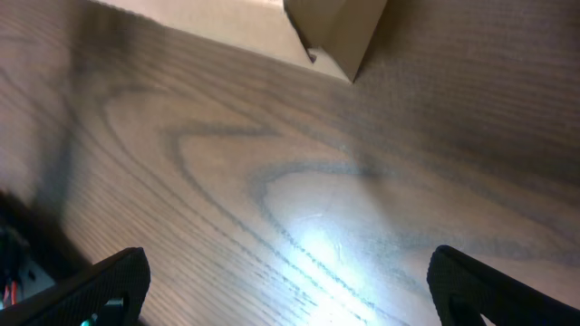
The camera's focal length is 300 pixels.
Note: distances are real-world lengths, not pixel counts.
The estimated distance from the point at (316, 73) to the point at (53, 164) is 32.8 cm.
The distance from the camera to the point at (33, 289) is 28.8 cm.
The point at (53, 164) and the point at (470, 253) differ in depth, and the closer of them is the point at (470, 253).
